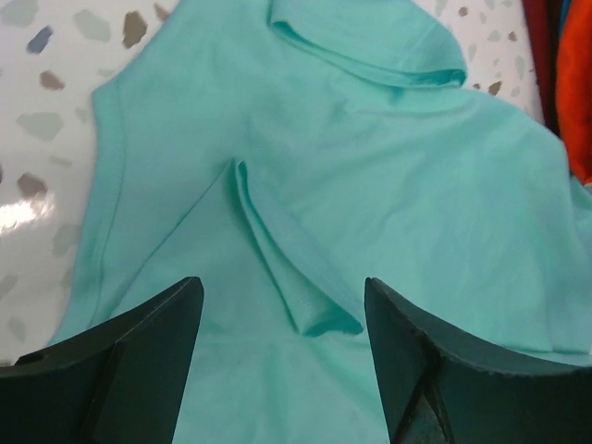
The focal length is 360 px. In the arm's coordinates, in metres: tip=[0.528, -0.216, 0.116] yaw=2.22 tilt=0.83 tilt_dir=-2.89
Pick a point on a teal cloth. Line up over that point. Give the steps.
Teal cloth: at (297, 150)
Going straight down, the gripper lands at: (229, 249)
Error right in the image ≈ 0.049 m
Error up in the image ≈ 0.066 m
Image right, in the arm's axes = (cos(yaw), sin(yaw)) = (cos(2.22), sin(2.22)) = (-0.605, 0.797)
Image up, in the arm's axes = (-sin(yaw), cos(yaw)) = (-0.797, -0.605)
Move = error right × image right + error up × image up = 0.049 × (-0.605, 0.797) + 0.066 × (-0.797, -0.605) = (-0.082, -0.001) m
Goal = tip + move = (0.528, -0.216) + (-0.082, -0.001) = (0.446, -0.217) m
Distance to move = √((-0.082)² + (-0.001)²) = 0.082 m
Lined up already (within 0.02 m)? 0.082 ≥ 0.02, so no
